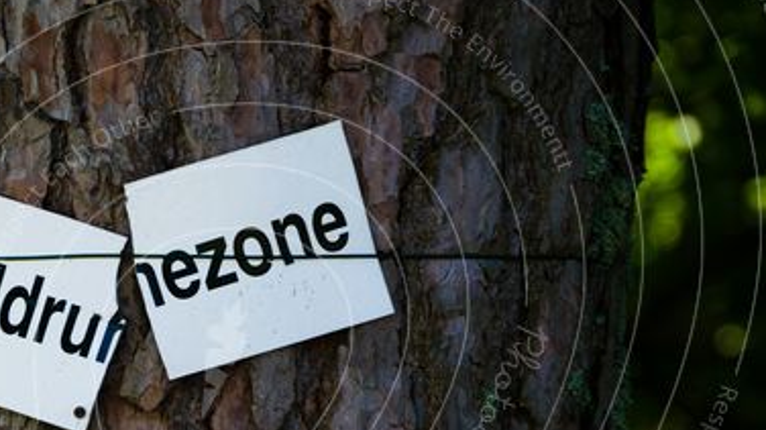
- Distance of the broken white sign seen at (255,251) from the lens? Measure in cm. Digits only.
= 127.9
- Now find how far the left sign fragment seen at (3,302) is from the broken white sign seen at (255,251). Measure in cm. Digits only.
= 15.7
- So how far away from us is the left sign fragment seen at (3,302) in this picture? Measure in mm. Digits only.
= 1292
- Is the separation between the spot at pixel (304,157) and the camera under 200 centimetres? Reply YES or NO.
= YES
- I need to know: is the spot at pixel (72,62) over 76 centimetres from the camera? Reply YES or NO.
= YES
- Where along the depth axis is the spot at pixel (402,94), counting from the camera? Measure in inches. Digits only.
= 50.5
